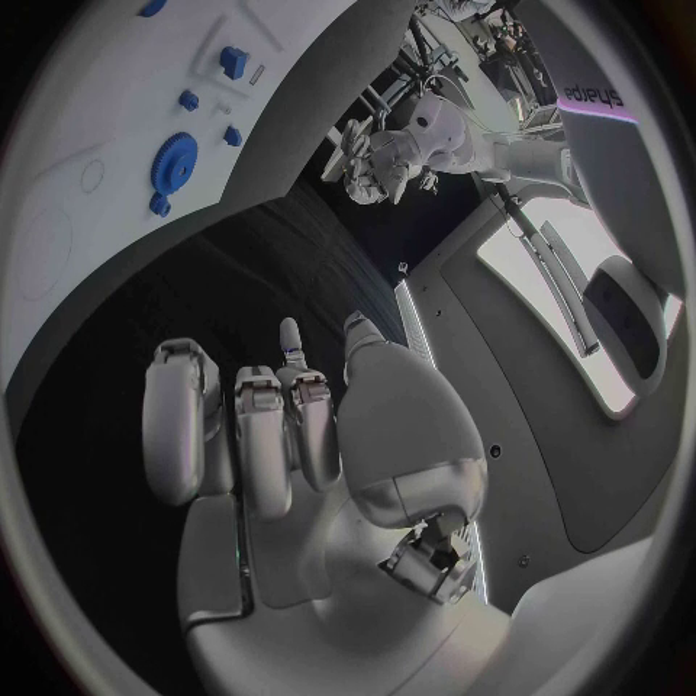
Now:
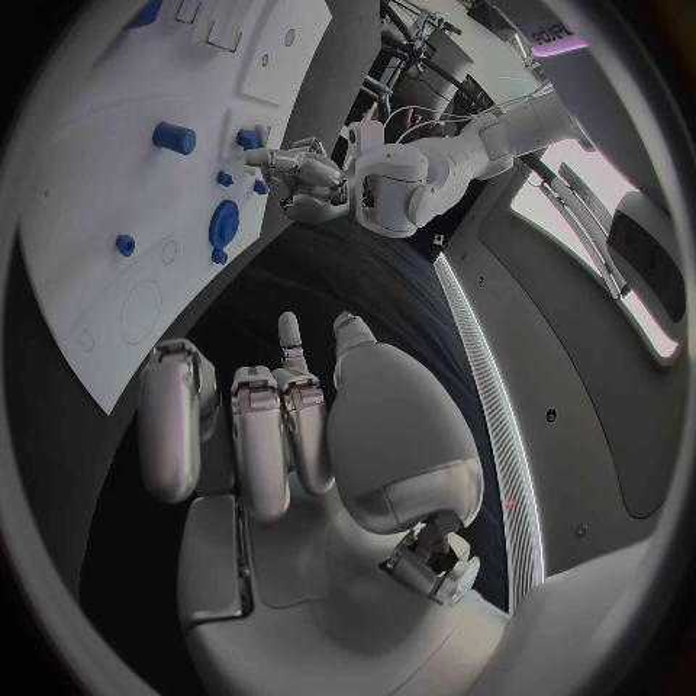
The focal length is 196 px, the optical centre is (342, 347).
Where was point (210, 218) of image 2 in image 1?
[159, 147]
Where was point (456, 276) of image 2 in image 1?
[415, 305]
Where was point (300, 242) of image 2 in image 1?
[266, 232]
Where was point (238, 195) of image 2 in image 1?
[202, 132]
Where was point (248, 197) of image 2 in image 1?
[214, 143]
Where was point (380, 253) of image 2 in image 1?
[345, 265]
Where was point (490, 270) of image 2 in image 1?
[449, 306]
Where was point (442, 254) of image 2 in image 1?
[405, 282]
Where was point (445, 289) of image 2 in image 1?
[402, 315]
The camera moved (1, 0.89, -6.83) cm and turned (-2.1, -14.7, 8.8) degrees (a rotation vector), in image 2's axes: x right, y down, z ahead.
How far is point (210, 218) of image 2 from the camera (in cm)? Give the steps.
Same point in image 1: (159, 147)
Lens distortion: too large to triangulate
Depth ≈ 20.5 cm
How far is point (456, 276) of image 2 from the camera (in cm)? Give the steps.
Same point in image 1: (415, 305)
Lens distortion: too large to triangulate
Depth ≈ 239.7 cm
